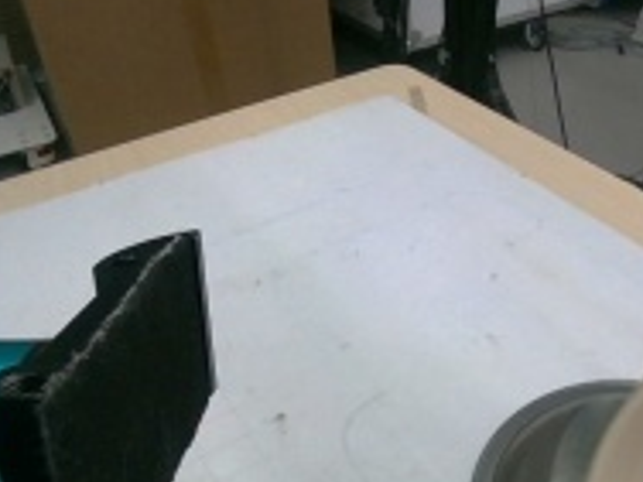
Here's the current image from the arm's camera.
how far is it the point at [162, 323] to the point at [456, 135]
(in centimeters) No need to be exact.
58

how far is it the point at [282, 49] to the point at [480, 251]
(in centimeters) No need to be exact.
171

how far is it the point at [473, 405] to the point at [100, 237]
(in centimeters) No need to be exact.
30

Give me the depth of the point at [473, 405]. (in centimeters) No need to be exact.
36

Who's farther from the camera here, the point at [162, 323] or the point at [579, 15]?
point at [579, 15]

Is the point at [100, 237] farther from the camera than the point at [456, 135], or is it the other way around?
point at [456, 135]

Give me the difference in range between the point at [282, 49] and the point at [480, 251], the first being farther. (in centimeters) No need to be exact.
161

